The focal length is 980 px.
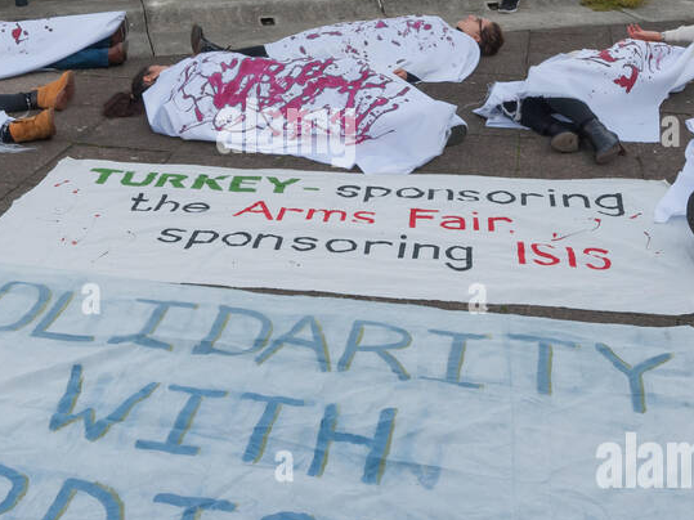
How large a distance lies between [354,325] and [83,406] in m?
1.01

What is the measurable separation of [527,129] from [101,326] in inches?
112

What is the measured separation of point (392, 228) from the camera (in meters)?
4.33

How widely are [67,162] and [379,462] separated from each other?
2.89 metres

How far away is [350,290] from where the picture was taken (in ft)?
12.6

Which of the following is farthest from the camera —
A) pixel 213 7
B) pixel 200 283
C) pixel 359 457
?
pixel 213 7

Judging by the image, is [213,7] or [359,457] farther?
[213,7]

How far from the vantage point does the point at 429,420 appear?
309 centimetres

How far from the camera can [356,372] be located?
3317 mm

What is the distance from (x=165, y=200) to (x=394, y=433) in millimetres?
2048

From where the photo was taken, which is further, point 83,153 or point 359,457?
point 83,153

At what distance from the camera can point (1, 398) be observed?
10.4ft

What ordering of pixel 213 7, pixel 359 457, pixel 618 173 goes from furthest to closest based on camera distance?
pixel 213 7
pixel 618 173
pixel 359 457

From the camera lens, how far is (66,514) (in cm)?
271

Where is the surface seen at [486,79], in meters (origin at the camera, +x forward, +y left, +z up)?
(6.40, -0.90, 1.19)

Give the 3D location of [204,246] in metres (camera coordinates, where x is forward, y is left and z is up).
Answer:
(4.18, 0.62, 0.06)

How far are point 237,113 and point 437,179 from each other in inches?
47.3

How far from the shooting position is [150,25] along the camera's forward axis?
7.51m

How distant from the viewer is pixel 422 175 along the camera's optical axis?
4.88 metres

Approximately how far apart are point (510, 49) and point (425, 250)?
335cm

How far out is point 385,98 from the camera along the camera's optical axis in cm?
507

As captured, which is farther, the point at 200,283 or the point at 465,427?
the point at 200,283

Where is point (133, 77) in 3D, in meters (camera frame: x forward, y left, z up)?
(6.54, 1.47, 1.25)
